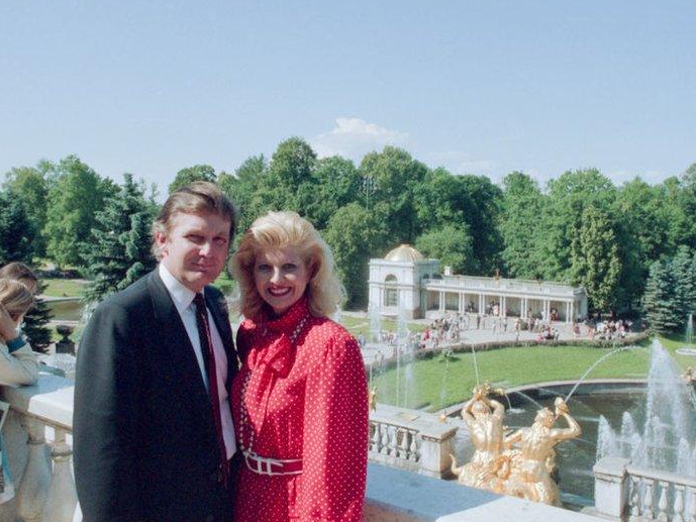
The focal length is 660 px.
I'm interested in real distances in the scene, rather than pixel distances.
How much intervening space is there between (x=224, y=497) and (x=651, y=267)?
156 ft

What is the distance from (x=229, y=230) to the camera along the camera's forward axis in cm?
267

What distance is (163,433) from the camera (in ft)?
7.80

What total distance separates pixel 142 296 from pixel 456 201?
6042 centimetres

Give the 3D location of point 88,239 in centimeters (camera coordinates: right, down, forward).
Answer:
(-2027, -166, 5250)

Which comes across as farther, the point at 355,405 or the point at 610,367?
the point at 610,367

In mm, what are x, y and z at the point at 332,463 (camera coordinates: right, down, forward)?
(-51, 693, 2244)

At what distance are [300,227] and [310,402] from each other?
0.69 meters

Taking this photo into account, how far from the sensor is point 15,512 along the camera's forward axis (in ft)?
12.4

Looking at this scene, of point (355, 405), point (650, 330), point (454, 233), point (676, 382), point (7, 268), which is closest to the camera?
point (355, 405)

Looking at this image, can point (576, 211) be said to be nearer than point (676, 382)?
No

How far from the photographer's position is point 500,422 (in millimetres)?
9296

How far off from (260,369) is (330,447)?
0.43m

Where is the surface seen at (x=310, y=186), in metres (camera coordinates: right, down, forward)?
(-3.39, -6.83, 60.41)

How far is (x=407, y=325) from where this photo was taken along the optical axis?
151 ft

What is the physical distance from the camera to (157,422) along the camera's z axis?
237 centimetres

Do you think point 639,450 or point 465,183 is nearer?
point 639,450

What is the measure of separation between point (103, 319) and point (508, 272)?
5878 cm

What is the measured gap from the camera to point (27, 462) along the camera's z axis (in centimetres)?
376

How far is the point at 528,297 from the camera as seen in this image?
156 feet

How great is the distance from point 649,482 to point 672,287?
1514 inches

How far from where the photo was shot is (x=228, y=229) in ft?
8.68

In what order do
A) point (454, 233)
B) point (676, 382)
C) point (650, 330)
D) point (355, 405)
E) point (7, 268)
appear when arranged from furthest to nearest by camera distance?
point (454, 233), point (650, 330), point (676, 382), point (7, 268), point (355, 405)
